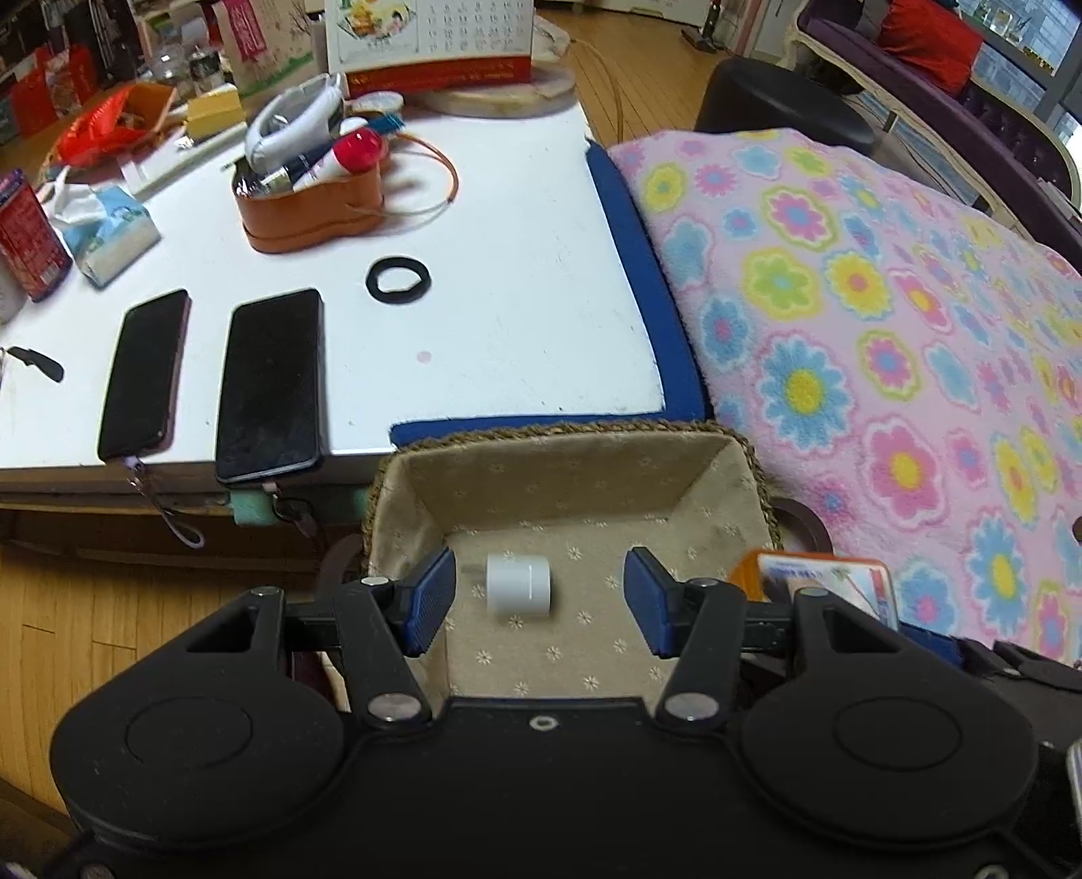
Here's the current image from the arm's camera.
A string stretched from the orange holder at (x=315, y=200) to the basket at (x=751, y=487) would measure 0.400 m.
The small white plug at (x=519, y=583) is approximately 0.043 m in width.
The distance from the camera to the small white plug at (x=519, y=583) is 0.316 m.
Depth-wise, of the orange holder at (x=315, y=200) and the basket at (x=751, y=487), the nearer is the basket.
